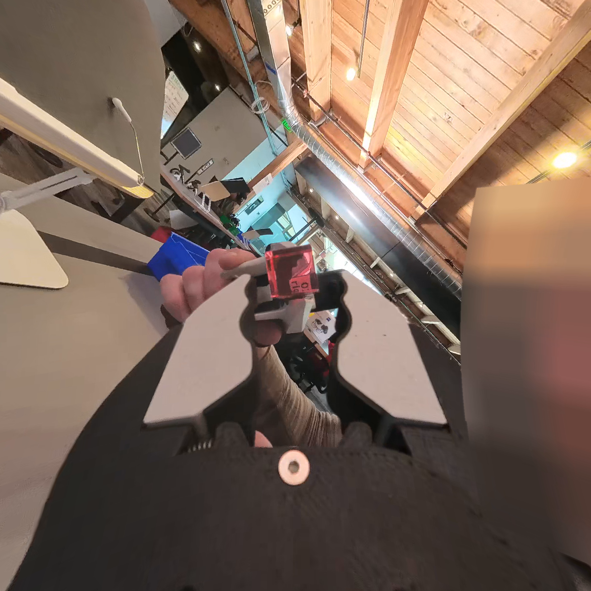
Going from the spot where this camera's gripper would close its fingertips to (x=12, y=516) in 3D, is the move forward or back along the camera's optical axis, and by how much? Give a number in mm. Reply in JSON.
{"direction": "forward", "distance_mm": 25}

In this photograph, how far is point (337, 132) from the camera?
4.40 metres

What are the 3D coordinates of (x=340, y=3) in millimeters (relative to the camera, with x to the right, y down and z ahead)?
(518, -3353, 2851)

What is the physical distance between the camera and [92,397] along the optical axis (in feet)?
0.88

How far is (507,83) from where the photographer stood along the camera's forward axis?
2.14 meters

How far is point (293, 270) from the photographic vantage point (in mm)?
131

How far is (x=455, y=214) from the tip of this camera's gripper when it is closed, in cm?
444.0

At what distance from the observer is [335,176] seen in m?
4.68

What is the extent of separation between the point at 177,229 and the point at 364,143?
3064 mm

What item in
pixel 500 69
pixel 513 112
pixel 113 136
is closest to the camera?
pixel 113 136

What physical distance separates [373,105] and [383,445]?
3.89 m

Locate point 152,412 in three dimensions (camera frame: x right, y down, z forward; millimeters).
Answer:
(-36, 29, 63)

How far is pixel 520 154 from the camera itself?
2.44 meters

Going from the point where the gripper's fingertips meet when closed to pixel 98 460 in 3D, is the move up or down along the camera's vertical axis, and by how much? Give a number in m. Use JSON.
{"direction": "down", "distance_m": 0.046}

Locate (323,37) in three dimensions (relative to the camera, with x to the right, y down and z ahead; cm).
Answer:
(35.7, -333.8, 321.0)

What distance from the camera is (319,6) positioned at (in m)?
2.87

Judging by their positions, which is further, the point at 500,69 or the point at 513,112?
the point at 500,69

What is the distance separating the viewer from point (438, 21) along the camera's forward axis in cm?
221.8

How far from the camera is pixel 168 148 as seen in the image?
4507 millimetres

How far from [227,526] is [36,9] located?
40.7cm

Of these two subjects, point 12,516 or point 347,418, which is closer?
point 347,418

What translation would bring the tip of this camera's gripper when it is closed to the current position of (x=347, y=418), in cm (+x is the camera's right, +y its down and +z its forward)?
(1.5, 4.6, -7.1)

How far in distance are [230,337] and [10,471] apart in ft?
0.79

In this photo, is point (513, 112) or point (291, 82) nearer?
point (513, 112)

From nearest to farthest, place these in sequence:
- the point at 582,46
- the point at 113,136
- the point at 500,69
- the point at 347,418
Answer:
the point at 347,418 < the point at 113,136 < the point at 582,46 < the point at 500,69

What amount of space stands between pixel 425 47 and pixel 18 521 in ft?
12.34

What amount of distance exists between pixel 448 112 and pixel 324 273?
3539mm
